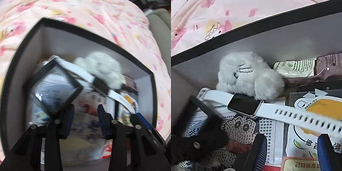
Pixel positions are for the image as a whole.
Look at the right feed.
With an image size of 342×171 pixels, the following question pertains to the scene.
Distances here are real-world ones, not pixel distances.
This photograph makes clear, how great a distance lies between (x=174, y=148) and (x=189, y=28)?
1.339 ft

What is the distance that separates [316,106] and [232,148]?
9.8cm

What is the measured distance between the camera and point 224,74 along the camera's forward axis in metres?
0.205

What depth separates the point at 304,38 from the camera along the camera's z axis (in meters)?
0.173

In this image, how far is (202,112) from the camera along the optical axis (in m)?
0.234

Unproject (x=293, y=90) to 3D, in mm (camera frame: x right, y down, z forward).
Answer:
(37, 5, 180)

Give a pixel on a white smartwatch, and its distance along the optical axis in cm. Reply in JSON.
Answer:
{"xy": [294, 117], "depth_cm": 15.8}

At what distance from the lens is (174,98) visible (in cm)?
25.8

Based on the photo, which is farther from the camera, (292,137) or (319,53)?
(319,53)

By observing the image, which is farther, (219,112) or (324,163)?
(219,112)

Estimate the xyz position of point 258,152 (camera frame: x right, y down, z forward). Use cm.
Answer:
(0.0, 3.7, 9.7)

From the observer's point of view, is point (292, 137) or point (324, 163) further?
point (292, 137)

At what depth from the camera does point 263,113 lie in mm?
178

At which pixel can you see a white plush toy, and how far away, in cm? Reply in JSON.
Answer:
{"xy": [247, 79], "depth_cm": 18.4}

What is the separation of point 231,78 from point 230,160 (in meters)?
0.087

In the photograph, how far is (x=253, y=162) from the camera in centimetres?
8.7

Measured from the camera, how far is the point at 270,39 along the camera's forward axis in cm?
18.2

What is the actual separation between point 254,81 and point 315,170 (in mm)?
101

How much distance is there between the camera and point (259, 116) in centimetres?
18.0
